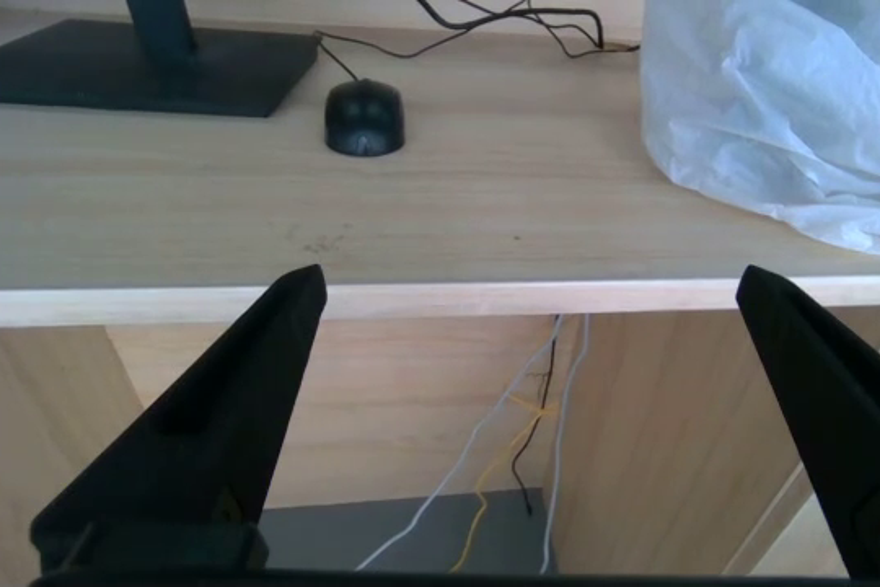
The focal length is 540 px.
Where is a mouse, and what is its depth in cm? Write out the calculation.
Location: (365, 116)
Edges: (325, 118), (403, 118)
Size in pixels = 403 − 325 = 78 px
True size ≈ 4.8 cm
Distance = focal length × true size / size in pixels = 540 × 4.8 / 78 = 33.2 cm
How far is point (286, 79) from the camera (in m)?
0.401
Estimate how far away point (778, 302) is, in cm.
11.2
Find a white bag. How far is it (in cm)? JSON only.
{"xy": [823, 114], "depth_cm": 26.3}
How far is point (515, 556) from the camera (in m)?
1.059
